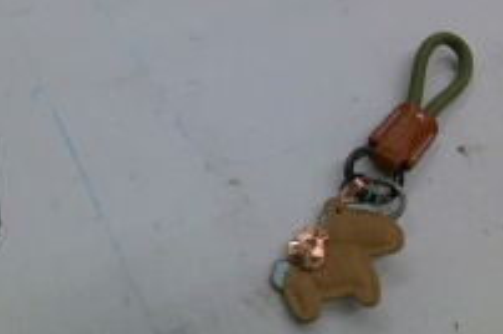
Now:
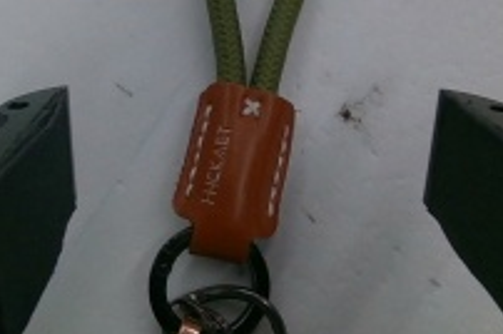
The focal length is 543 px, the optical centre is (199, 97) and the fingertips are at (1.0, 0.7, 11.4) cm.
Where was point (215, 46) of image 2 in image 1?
[408, 94]
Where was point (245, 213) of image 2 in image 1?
[403, 148]
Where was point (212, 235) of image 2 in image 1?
[386, 150]
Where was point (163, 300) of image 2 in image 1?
[352, 165]
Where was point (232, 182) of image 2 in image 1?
[401, 136]
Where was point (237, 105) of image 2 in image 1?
[414, 113]
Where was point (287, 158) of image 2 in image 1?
[428, 145]
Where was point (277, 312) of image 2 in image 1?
[404, 196]
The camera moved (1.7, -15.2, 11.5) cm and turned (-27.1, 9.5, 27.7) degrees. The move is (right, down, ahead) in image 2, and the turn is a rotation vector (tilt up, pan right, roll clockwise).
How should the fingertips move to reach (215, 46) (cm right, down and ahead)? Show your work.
Same point in image 1: (408, 94)
Lens distortion: small
Without the rotation = (408, 94) rotated by (27.1, -9.5, -27.7) degrees = (243, -260)
Parallax in y = -260 - 46 = -306 px
Pixels from centre = -260 - 97 = -357 px
Depth = (focal length * move down - pixels from centre * move ahead) / parallax = (543 * (-15.2) - (-357) * 11.5) / (-306) = (-8253.6 - (-4105.5)) / (-306) = -4148.1 / (-306) = 13.6 cm
Right of the camera = (x - centre x) * depth / focal length = (215 - 199) * 13.6 / 543 = 0.4 cm
Down from the camera = (y - centre y) * depth / focal length = (46 - 97) * 13.6 / 543 = -1.3 cm
Offset = (right, down, depth) - fingertips = (0.4, -1.3, 13.6) - (1.0, 0.7, 11.4) = (-0.6, -2.0, 2.2) cm
If I closed now, would that point be between the fingertips? no
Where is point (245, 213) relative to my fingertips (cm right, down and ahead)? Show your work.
Same point in image 1: (403, 148)
Lens distortion: small
Without the rotation = (403, 148) rotated by (27.1, -9.5, -27.7) degrees = (259, -195)
Parallax in y = -195 - 213 = -408 px
Pixels from centre = -195 - 97 = -292 px
Depth = (focal length * move down - pixels from centre * move ahead) / parallax = (543 * (-15.2) - (-292) * 11.5) / (-408) = (-8253.6 - (-3358)) / (-408) = -4895.6 / (-408) = 12.0 cm
Right of the camera = (x - centre x) * depth / focal length = (245 - 199) * 12.0 / 543 = 1.0 cm
Down from the camera = (y - centre y) * depth / focal length = (213 - 97) * 12.0 / 543 = 2.6 cm
Offset = (right, down, depth) - fingertips = (1.0, 2.6, 12.0) - (1.0, 0.7, 11.4) = (0.0, 1.9, 0.6) cm
If I closed now, would that point be between the fingertips? no
